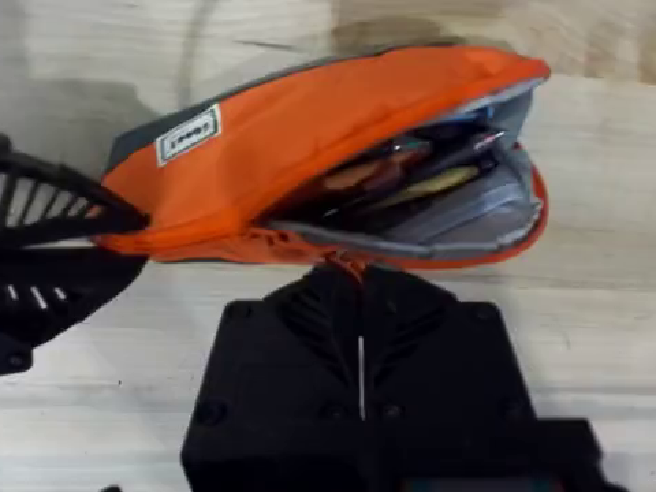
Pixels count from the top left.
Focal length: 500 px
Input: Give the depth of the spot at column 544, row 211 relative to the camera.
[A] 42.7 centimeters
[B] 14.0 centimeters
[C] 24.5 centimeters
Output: C
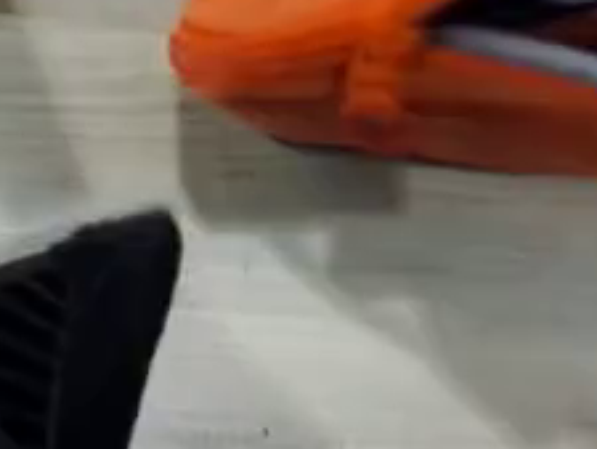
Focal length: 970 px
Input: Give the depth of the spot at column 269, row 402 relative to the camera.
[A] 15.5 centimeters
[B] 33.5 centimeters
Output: B
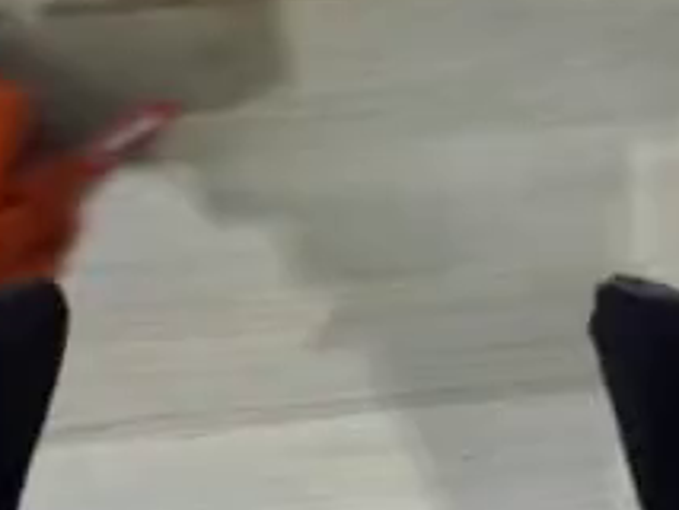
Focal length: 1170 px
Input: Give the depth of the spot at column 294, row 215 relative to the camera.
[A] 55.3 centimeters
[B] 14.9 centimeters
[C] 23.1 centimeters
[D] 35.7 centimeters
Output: D
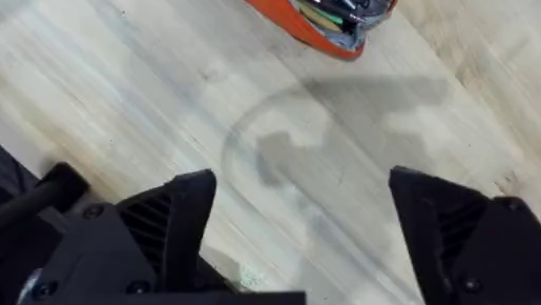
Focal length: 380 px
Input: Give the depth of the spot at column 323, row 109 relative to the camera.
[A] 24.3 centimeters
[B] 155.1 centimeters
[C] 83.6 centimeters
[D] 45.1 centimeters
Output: D
